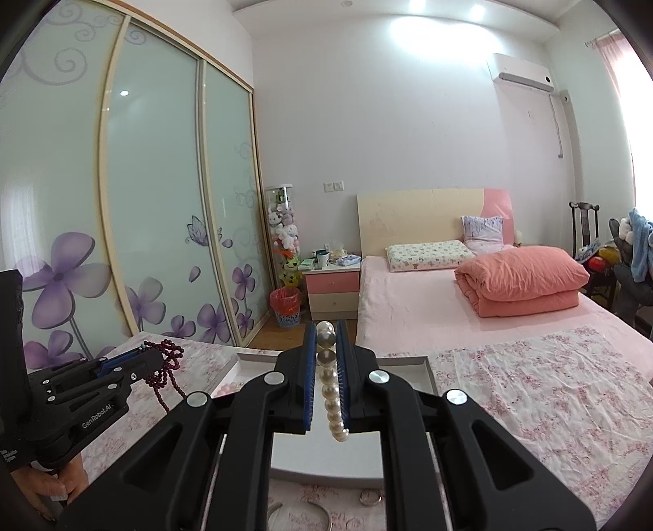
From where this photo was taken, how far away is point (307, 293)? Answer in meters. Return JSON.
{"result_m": 2.24}
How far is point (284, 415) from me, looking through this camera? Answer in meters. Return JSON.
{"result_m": 0.06}
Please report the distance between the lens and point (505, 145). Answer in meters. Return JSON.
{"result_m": 1.79}
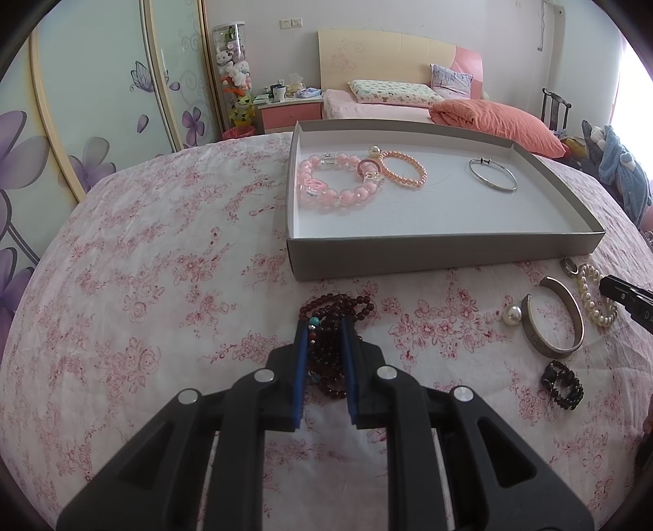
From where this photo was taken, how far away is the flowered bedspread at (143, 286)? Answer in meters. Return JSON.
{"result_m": 0.16}
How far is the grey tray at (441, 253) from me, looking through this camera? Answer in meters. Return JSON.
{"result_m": 0.14}
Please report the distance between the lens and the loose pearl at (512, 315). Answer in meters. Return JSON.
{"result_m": 0.12}
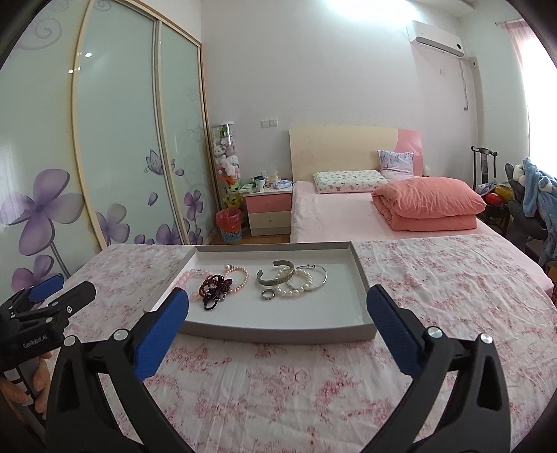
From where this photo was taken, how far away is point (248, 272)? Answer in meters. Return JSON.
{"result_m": 0.40}
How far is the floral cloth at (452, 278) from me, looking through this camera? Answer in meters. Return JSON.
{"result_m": 0.29}
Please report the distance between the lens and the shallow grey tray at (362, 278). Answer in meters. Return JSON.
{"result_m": 0.31}
